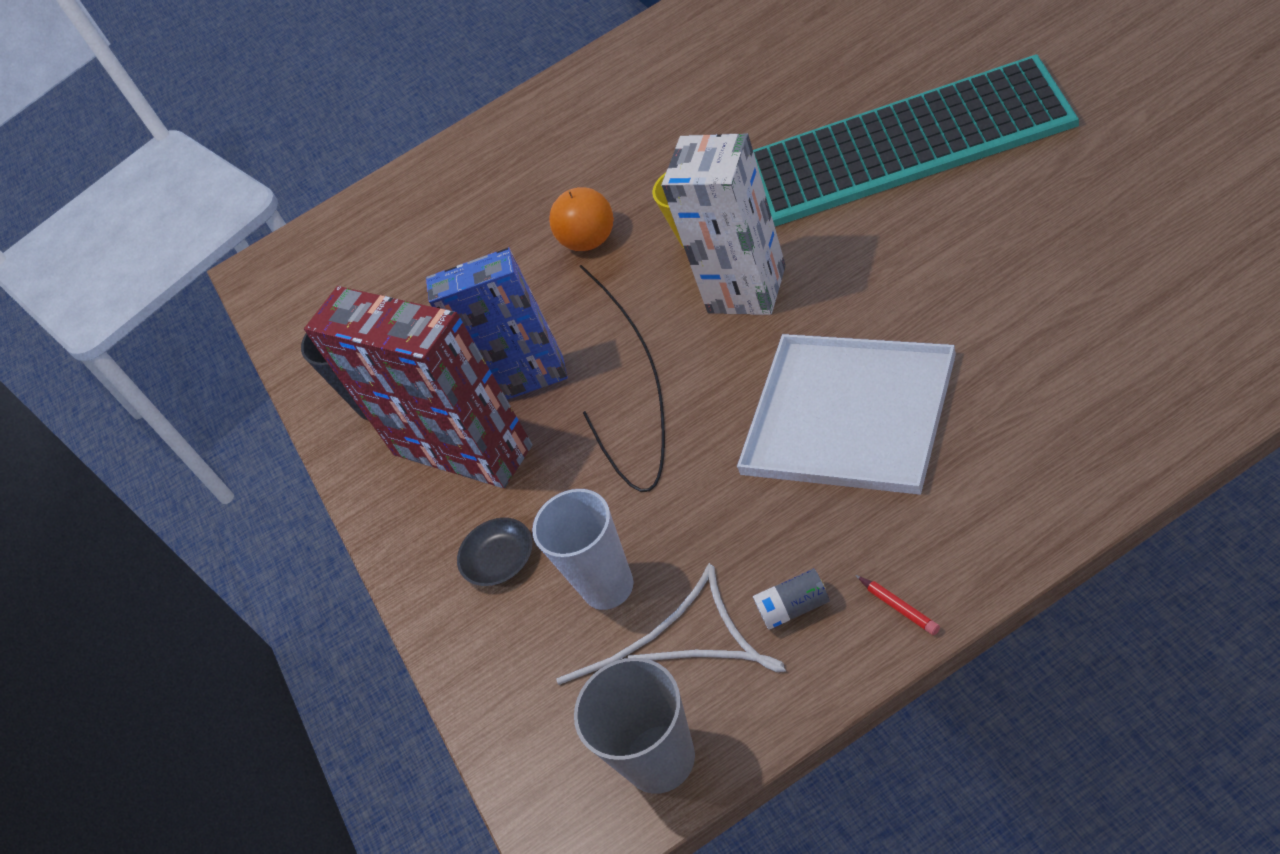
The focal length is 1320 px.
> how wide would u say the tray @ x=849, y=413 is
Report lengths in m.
Approx. 0.18 meters.
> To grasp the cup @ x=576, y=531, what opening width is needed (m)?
Approx. 0.06 meters.
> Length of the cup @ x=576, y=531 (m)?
Approx. 0.12 meters.
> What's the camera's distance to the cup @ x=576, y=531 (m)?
Approx. 1.24 meters.
